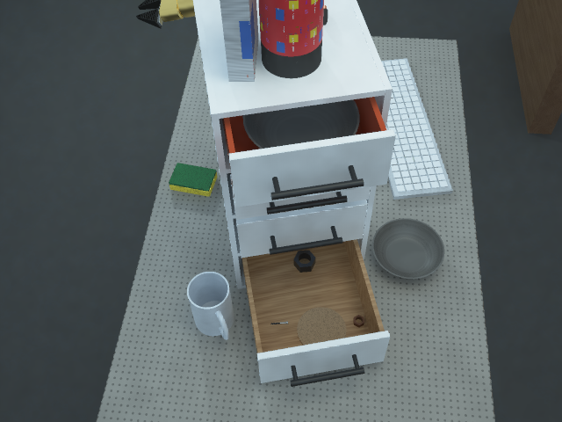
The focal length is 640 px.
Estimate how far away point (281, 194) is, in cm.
86.3
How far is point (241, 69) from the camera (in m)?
0.887
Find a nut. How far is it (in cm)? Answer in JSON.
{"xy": [306, 256], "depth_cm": 128.0}
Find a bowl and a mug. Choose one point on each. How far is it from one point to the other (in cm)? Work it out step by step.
Bowl: at (408, 248), depth ≈ 131.0 cm
Mug: at (210, 295), depth ≈ 122.9 cm
Offset across the image ≈ 40.9 cm
Depth offset = 131.0 − 122.9 = 8.1 cm
Total distance = √(offset across the image² + depth offset²) = √(40.9² + 8.1²) = 41.7 cm
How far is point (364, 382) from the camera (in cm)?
114.8
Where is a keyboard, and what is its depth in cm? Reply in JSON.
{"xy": [412, 139], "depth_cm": 146.8}
